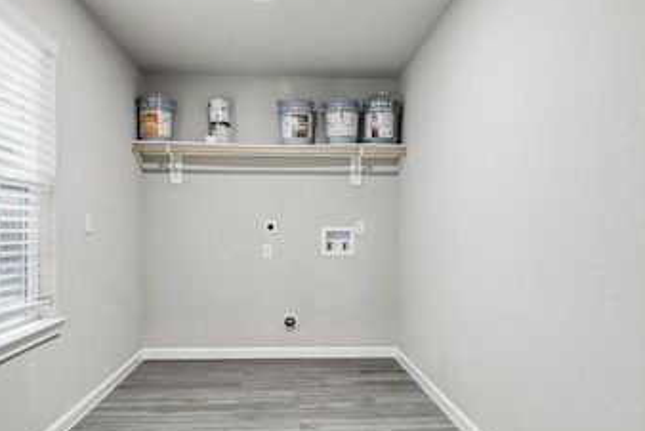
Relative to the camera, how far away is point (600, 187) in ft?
4.89

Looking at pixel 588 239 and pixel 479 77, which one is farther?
pixel 479 77

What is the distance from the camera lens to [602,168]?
4.87 ft

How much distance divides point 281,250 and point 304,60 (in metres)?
1.52

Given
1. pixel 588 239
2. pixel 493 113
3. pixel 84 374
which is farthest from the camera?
pixel 84 374

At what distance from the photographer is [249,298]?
3.92 m

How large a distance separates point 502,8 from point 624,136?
1012 millimetres

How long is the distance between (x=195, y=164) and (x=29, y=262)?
180 cm

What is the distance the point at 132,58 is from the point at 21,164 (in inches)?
67.3

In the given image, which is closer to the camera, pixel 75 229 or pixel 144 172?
pixel 75 229

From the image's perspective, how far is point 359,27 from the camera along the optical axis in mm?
3021

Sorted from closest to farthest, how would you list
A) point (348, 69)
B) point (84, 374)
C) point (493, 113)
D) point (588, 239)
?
point (588, 239) → point (493, 113) → point (84, 374) → point (348, 69)

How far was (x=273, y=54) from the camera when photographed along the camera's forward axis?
346cm

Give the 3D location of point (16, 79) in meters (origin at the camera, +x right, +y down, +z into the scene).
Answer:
(-1.37, -0.61, 2.06)

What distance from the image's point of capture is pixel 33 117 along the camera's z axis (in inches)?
86.4

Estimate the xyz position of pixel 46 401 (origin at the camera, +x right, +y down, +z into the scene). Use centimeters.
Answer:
(-133, 89, 219)

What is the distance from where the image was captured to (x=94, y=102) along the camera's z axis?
2834mm

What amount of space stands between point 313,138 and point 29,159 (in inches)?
85.7

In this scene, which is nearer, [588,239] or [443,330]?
[588,239]

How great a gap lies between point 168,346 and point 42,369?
1710mm

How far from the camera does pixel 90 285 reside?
275cm

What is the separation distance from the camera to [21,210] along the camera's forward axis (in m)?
2.14

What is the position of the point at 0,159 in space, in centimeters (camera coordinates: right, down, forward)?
(-136, -24, 194)
